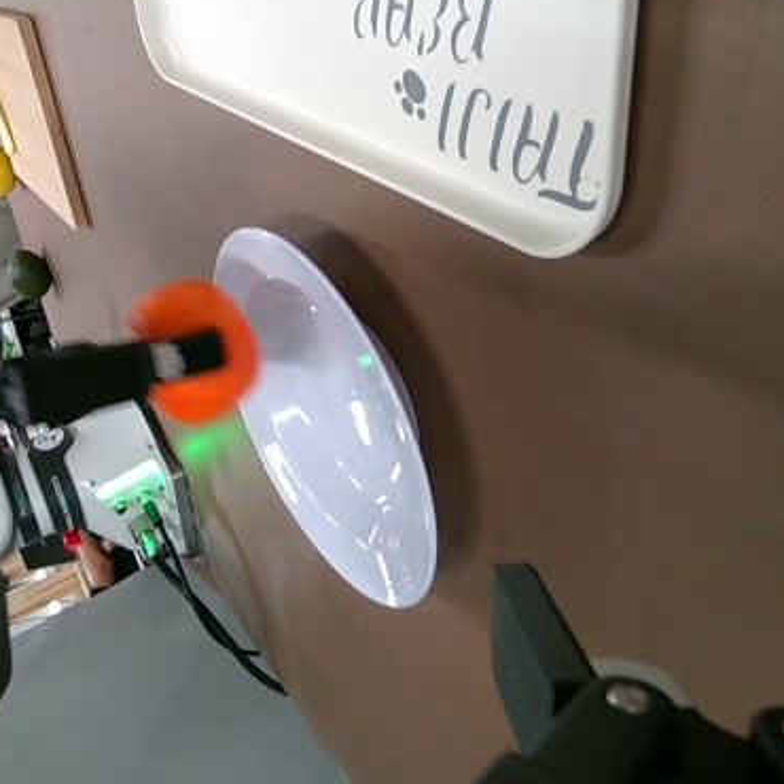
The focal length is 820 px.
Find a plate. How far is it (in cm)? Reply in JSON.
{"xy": [327, 414], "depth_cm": 49.0}
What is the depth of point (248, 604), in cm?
89.6
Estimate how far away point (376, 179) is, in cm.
34.6
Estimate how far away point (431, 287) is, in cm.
36.4
